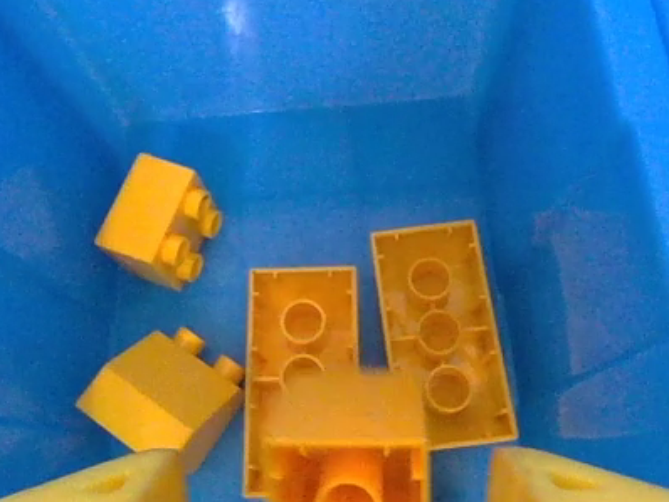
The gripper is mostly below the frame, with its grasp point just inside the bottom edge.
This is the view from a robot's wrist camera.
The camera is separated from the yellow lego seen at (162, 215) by 19.7 cm.
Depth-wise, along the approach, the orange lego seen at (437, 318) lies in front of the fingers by 9.1 cm.
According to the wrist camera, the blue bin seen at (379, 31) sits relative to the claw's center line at 4.1 cm up.
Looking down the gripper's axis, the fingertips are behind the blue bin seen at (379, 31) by 13.5 cm.
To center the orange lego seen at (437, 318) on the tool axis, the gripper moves 3.0 cm right and 3.1 cm down.
